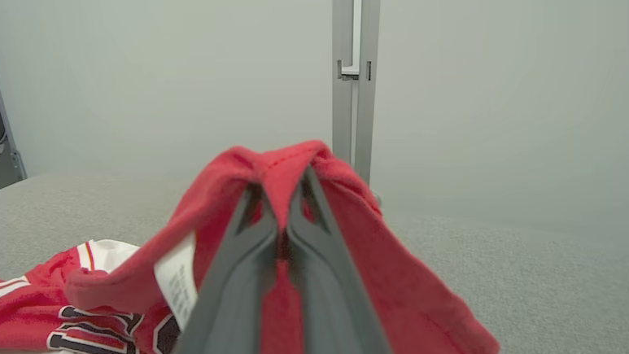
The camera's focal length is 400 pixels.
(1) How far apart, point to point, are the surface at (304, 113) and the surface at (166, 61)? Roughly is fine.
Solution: 33 cm
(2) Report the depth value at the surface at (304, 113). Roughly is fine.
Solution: 80 cm
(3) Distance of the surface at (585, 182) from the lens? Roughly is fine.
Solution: 71 cm
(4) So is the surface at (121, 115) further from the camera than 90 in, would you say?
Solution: no
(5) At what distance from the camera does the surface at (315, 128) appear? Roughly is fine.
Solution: 80 cm
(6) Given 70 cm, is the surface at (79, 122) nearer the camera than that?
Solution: no
